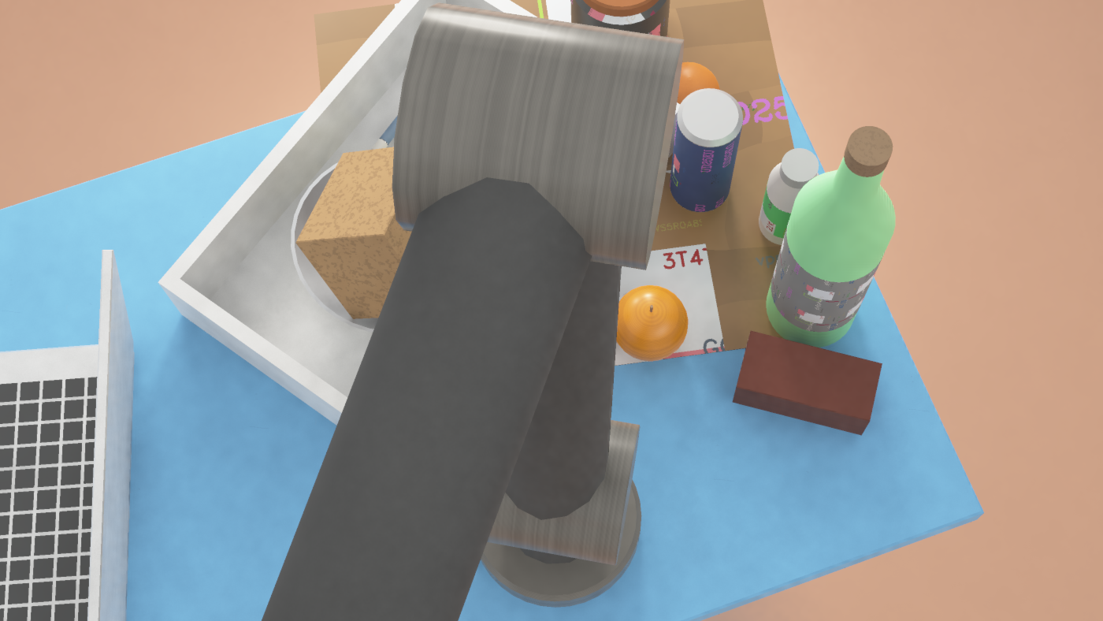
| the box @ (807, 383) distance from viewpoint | 1.22 m |
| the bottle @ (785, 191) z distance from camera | 1.23 m |
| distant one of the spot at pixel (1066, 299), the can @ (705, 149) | the spot at pixel (1066, 299) |
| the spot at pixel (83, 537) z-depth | 1.23 m |
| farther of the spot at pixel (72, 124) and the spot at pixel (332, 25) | the spot at pixel (72, 124) |
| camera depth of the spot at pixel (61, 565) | 1.22 m |
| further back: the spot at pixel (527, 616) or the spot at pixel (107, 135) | the spot at pixel (107, 135) |
